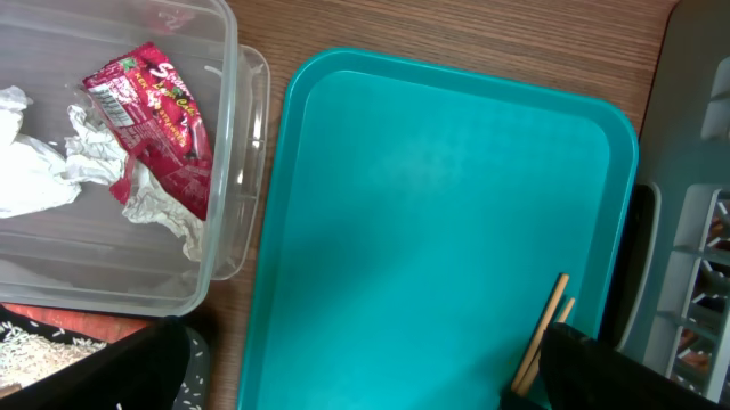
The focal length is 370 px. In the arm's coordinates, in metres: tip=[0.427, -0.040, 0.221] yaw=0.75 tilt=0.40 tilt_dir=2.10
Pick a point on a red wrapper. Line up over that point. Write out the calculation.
Red wrapper: pixel (138, 90)
Spot straight below the gripper: (340, 228)
Error right in the image ≈ -0.150 m
Error up in the image ≈ 0.106 m
Image right, in the arm's axes = (cos(yaw), sin(yaw)) = (cos(0.75), sin(0.75)) = (0.732, 0.682)
Image up, in the arm's axes = (-sin(yaw), cos(yaw)) = (-0.682, 0.732)
Move = error right * image right + error up * image up = -0.150 * (0.732, 0.682) + 0.106 * (-0.682, 0.732) = (-0.182, -0.025) m
New position = tip + move = (0.427, -0.040) + (-0.182, -0.025) = (0.245, -0.065) m
Length of the move = sqrt((-0.182)^2 + (-0.025)^2) = 0.184 m
Lined up before moving (within 0.02 m)? 0.184 >= 0.02, so no
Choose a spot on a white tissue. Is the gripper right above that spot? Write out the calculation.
White tissue: pixel (37, 189)
Spot straight below the gripper: (340, 228)
Error right in the image ≈ -0.230 m
Error up in the image ≈ 0.032 m
Image right, in the arm's axes = (cos(yaw), sin(yaw)) = (cos(0.75), sin(0.75)) = (0.732, 0.682)
Image up, in the arm's axes = (-sin(yaw), cos(yaw)) = (-0.682, 0.732)
Move = error right * image right + error up * image up = -0.230 * (0.732, 0.682) + 0.032 * (-0.682, 0.732) = (-0.190, -0.133) m
New position = tip + move = (0.427, -0.040) + (-0.190, -0.133) = (0.237, -0.173) m
Length of the move = sqrt((-0.190)^2 + (-0.133)^2) = 0.232 m
Lined up (within 0.02 m)? 0.232 >= 0.02, so no
